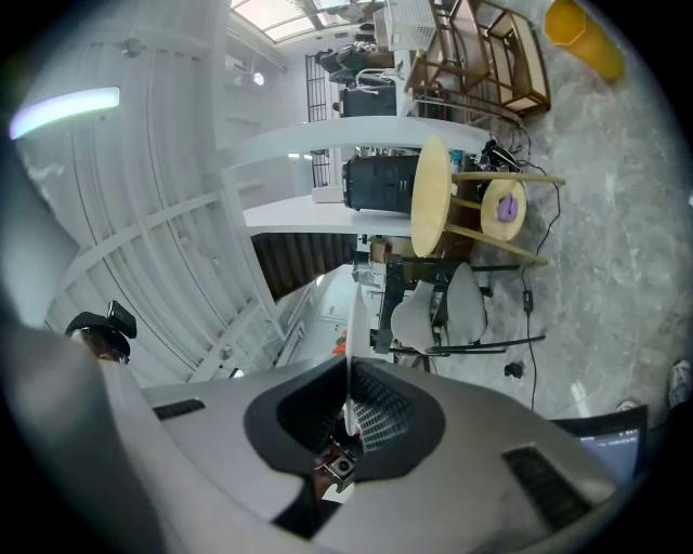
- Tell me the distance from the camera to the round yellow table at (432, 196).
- 0.59 metres
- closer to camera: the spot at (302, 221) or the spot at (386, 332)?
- the spot at (386, 332)
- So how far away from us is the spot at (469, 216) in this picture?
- 1.16 metres
